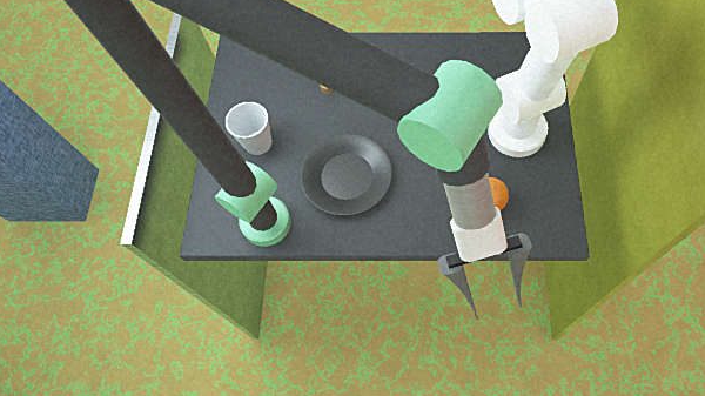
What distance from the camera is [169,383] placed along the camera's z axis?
1.978 m

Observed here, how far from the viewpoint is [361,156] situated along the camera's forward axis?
1.270 meters

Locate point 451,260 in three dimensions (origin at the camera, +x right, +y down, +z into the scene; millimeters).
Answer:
(126, 79, 700)

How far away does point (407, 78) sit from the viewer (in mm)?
552

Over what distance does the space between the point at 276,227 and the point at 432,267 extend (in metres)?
0.993

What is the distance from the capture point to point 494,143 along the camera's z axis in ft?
4.077

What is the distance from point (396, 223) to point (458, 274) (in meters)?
0.507

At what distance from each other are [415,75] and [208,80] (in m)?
1.083

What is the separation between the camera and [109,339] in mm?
2065

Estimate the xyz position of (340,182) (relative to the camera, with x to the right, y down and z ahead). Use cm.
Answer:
(-2.5, -3.3, 124.9)

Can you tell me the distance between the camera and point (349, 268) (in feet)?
6.825

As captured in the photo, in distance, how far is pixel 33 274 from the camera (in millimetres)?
2198

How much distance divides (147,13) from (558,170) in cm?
217.5

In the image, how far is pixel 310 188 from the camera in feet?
4.062
